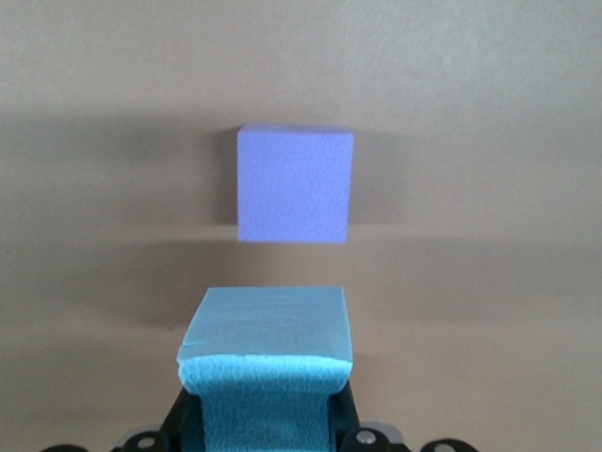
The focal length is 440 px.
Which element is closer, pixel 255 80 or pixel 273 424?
pixel 273 424

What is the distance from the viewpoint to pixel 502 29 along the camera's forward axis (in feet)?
0.868

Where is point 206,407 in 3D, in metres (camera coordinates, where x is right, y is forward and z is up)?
(-0.031, 0.140, -0.059)

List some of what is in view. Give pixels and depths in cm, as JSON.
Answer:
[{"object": "block", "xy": [264, 404], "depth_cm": 13.9}]

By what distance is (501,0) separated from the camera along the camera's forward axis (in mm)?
260

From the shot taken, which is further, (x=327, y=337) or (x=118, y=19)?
(x=118, y=19)

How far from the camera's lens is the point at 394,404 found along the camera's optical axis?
1.135 feet

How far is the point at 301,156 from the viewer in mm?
226

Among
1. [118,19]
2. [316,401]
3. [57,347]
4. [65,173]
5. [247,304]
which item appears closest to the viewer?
[316,401]

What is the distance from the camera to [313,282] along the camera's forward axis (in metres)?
0.313

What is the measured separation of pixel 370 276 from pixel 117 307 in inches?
7.25

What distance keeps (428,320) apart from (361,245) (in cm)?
7.9

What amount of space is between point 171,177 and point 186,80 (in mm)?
61

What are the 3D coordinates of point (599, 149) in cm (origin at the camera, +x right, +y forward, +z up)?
(19.3, 28.7, 4.9)

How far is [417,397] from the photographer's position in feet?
1.129

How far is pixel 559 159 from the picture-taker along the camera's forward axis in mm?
288

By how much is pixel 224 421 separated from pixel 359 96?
20.6 cm

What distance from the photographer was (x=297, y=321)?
0.534 feet
